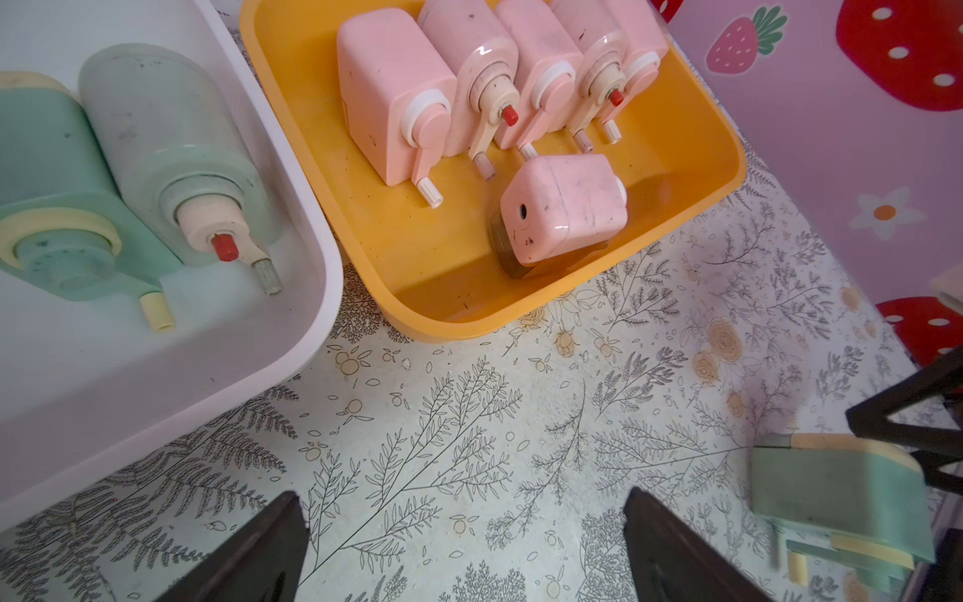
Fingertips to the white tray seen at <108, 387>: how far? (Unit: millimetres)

214

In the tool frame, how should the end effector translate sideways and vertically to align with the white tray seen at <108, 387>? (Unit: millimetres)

195 to the left and 28 down

